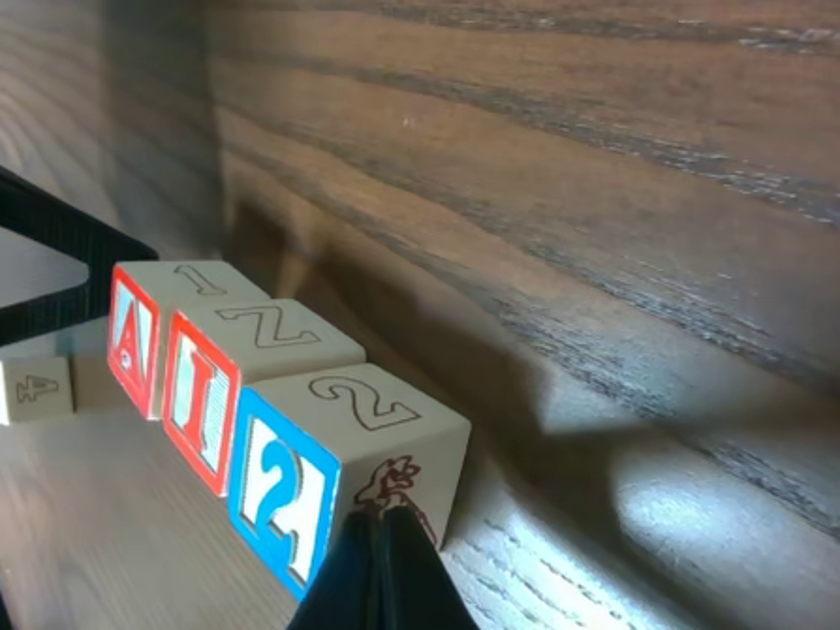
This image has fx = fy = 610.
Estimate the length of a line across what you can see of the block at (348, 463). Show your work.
Actual size: about 4.6 cm
Edges: (229, 509), (467, 419)
Size in pixels = sqrt((467 - 229)^2 + (509 - 419)^2) = 254 px
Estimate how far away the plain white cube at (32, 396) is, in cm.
27.9
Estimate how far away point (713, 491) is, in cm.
7.9
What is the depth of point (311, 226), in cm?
13.8
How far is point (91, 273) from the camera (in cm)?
16.3
